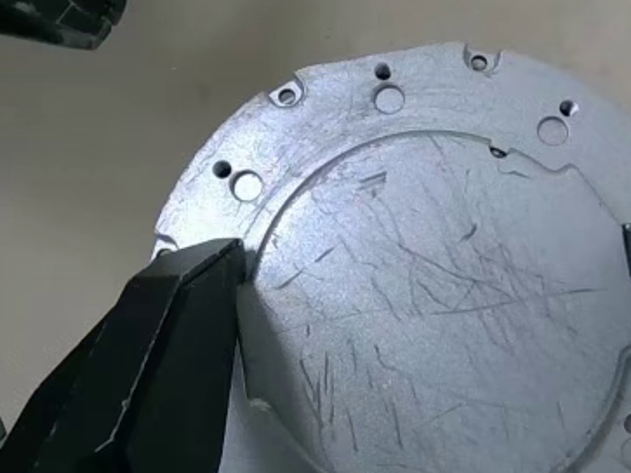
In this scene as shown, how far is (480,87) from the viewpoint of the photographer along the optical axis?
103 mm

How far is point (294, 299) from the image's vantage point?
0.10 meters

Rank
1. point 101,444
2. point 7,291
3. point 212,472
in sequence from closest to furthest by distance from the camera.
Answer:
point 101,444, point 212,472, point 7,291

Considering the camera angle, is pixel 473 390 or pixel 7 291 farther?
pixel 7 291

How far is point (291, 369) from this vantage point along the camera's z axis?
97 millimetres

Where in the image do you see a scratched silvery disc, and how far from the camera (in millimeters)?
[438, 345], 96 millimeters

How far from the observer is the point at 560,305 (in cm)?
9.6

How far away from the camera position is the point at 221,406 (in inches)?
3.64

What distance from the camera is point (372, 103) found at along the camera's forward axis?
10.4cm

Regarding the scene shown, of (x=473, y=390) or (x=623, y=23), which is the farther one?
(x=623, y=23)

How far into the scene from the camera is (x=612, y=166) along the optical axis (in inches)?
3.94

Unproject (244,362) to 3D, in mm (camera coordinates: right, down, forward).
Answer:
(-10, 18, 99)

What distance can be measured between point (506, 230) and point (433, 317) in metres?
0.02

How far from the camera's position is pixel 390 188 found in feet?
0.33

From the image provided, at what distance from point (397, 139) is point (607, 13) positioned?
0.242ft

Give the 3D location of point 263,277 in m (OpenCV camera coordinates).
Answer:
(-0.007, 0.006, 0.101)

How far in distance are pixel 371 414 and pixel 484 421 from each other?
0.61 inches
